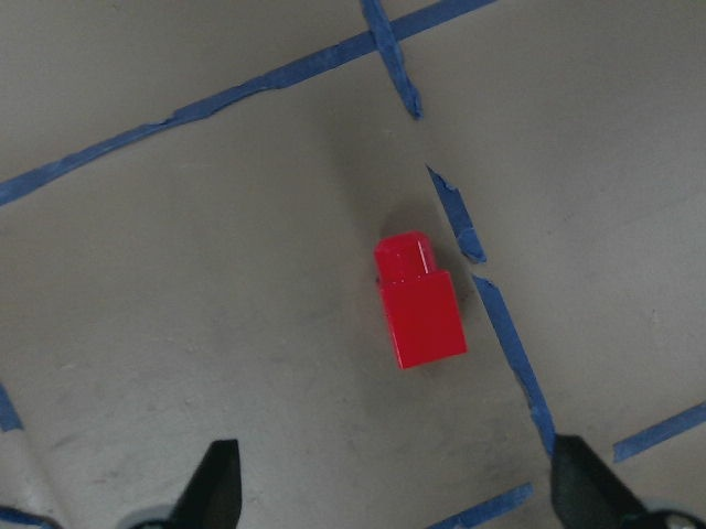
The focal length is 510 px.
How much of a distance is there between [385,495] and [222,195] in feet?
0.557

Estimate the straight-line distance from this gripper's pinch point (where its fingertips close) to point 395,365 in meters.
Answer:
0.095

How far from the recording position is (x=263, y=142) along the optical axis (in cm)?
24.2

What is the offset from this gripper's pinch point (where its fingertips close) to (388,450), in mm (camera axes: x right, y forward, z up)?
(4, 96, -35)

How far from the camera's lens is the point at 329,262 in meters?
0.248

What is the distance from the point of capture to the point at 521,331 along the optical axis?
0.840 ft

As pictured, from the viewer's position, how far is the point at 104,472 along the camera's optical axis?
0.813 ft

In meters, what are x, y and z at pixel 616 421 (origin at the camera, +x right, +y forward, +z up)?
(0.132, 0.262, -0.083)

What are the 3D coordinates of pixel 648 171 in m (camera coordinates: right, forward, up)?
(0.144, 0.255, 0.045)

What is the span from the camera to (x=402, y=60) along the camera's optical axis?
9.57 inches

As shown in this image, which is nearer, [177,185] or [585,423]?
[177,185]

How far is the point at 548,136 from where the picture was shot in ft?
0.821

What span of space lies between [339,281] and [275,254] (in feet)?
0.111

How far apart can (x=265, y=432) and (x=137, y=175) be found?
138 millimetres

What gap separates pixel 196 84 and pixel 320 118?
0.195ft

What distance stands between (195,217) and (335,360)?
9.7cm

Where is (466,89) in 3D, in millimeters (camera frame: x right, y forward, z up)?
(51, 246, 83)

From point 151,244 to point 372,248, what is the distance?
0.105 metres

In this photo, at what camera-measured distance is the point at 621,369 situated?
0.260m

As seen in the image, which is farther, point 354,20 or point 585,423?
point 585,423

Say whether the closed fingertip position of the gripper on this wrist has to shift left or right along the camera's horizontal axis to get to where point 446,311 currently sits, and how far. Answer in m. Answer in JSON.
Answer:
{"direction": "right", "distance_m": 0.027}

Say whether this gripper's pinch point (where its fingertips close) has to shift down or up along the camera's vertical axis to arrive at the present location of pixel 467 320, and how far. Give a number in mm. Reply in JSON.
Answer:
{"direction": "up", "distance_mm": 31}

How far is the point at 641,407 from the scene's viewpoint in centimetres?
26.2

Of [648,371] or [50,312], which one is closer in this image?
[50,312]

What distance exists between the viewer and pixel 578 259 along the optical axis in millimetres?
255
